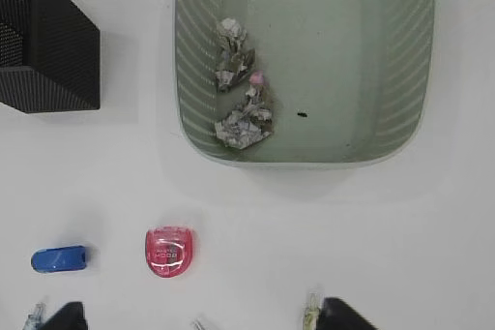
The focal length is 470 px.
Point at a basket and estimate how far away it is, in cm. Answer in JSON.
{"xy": [401, 97], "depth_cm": 32.4}
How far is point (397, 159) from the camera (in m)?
0.36
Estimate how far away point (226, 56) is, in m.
0.38
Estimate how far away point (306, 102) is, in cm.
37.6
